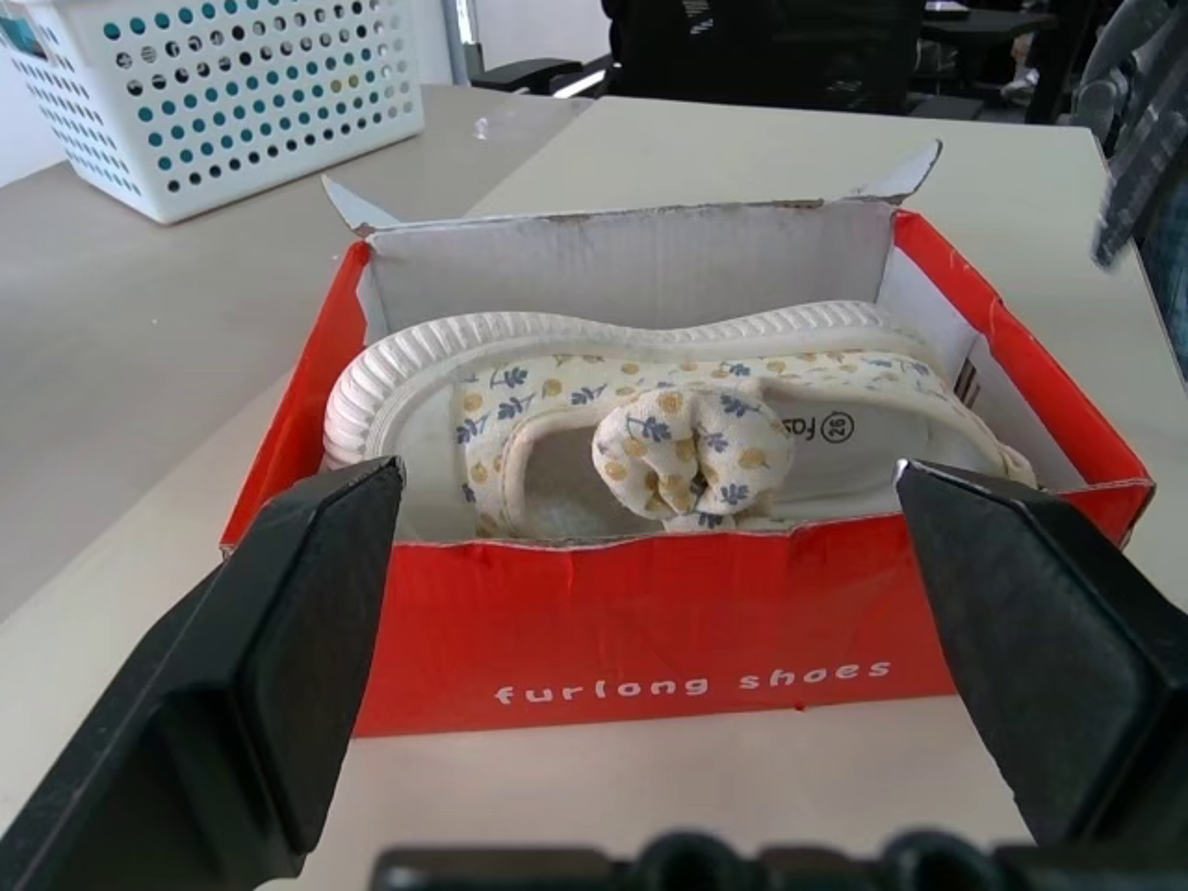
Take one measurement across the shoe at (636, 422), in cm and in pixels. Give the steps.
True size ≈ 16.0 cm
Edge pixels: (325, 432), (971, 413)
Apparent size = √((971 − 325)² + (432 − 413)²) = 646 px
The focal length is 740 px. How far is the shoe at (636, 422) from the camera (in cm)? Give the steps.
Distance from the camera = focal length × true size / apparent size = 740 × 16.0 / 646 = 18.3 cm
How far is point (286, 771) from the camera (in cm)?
6.5
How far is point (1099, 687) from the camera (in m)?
0.064
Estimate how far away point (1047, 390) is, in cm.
18.0
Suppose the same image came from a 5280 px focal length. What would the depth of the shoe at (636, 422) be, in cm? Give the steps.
Distance from the camera = focal length × true size / apparent size = 5280 × 16.0 / 646 = 130.8 cm
